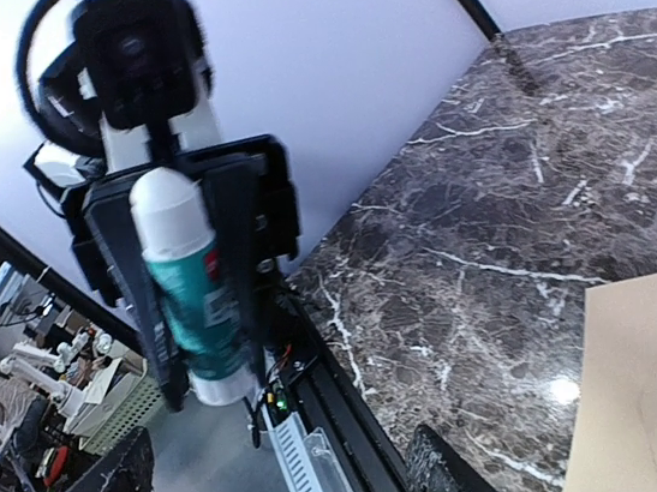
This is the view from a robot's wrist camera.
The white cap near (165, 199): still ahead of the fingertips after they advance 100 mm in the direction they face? No.
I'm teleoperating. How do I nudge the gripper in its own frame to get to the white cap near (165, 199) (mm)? 34 mm left, 47 mm up, 49 mm forward.
